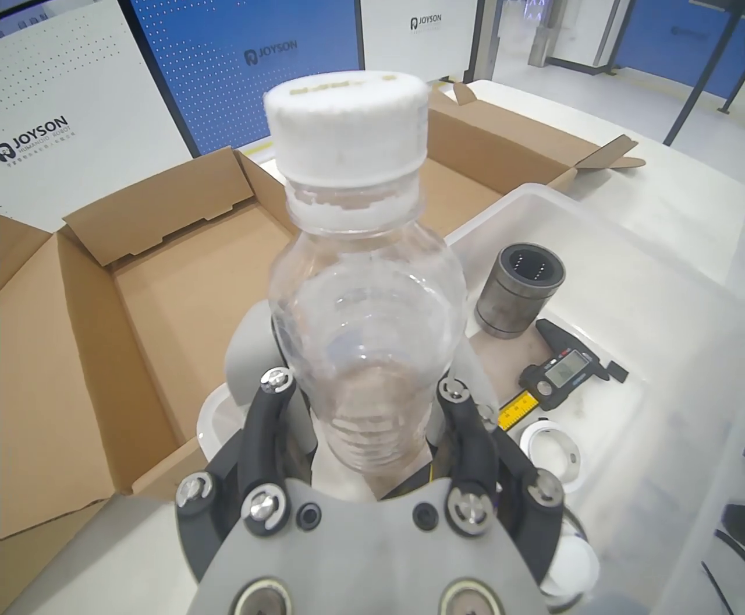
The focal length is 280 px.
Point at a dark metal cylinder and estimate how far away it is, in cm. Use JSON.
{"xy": [520, 289], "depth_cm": 20.5}
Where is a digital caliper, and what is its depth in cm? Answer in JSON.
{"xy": [563, 377], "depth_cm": 21.7}
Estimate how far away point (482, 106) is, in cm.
54.7
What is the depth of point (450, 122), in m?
0.382
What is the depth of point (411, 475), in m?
0.194
